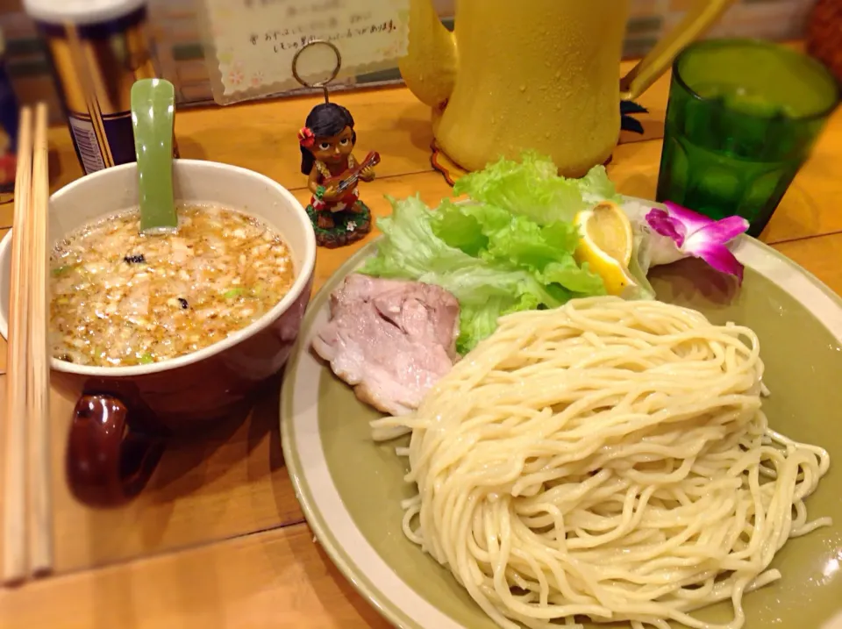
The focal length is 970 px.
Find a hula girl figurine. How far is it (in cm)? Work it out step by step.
Position in the image: (335, 176)
Edges: (324, 103), (342, 245)
Size in pixels = √((342 - 324)² + (245 - 103)²) = 143 px
True size ≈ 7.9 cm
Distance from the camera = focal length × true size / size in pixels = 970 × 7.9 / 143 = 53.6 cm
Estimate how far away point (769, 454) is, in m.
0.439
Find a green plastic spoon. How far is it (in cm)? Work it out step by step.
Position in the image: (154, 153)
Edges: (151, 79), (158, 232)
Size in pixels = √((158 - 151)² + (232 - 79)²) = 153 px
True size ≈ 7.3 cm
Distance from the camera = focal length × true size / size in pixels = 970 × 7.3 / 153 = 46.3 cm
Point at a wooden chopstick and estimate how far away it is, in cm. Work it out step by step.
Position in the image: (38, 362)
Edges: (41, 103), (41, 573)
Size in pixels = 573 - 103 = 470 px
True size ≈ 17.2 cm
Distance from the camera = focal length × true size / size in pixels = 970 × 17.2 / 470 = 35.5 cm
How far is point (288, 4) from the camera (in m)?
0.515
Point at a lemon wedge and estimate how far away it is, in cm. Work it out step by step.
Position in the image: (606, 245)
Edges: (596, 205), (618, 294)
Size in pixels = √((618 - 596)² + (294 - 205)²) = 92 px
True size ≈ 4.7 cm
Distance from the camera = focal length × true size / size in pixels = 970 × 4.7 / 92 = 49.6 cm
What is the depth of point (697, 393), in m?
0.433
